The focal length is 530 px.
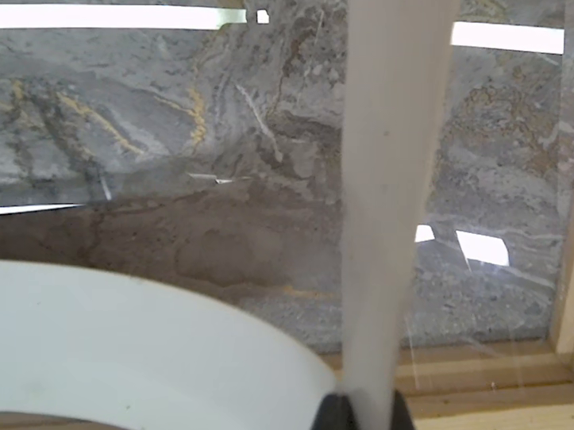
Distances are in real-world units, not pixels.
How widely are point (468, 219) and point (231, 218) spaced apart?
2.68 inches

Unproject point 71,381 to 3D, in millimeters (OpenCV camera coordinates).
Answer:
(-55, 39, 157)

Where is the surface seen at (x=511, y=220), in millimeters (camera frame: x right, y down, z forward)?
(67, 2, 153)

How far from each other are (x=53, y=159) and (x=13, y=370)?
0.053 metres

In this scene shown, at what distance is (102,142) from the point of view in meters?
0.143

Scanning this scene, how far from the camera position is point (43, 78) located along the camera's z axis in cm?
13.5

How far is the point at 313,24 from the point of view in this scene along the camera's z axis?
0.126 m

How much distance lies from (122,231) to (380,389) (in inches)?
3.50

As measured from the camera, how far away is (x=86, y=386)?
15.7 cm

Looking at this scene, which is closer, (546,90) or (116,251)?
(546,90)

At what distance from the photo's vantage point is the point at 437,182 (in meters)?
0.146

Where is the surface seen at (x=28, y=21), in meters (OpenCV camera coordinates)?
(-0.059, -0.043, 0.128)

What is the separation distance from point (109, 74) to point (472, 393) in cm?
13.6

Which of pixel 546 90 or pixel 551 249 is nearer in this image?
pixel 546 90

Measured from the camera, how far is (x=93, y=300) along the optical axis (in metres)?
0.146

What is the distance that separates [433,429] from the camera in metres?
0.168

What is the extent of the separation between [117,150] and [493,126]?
0.326 feet

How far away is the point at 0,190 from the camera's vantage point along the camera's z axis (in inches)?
5.92

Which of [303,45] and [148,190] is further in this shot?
[148,190]

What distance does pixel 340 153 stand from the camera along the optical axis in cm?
14.3

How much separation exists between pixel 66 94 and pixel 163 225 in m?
0.041
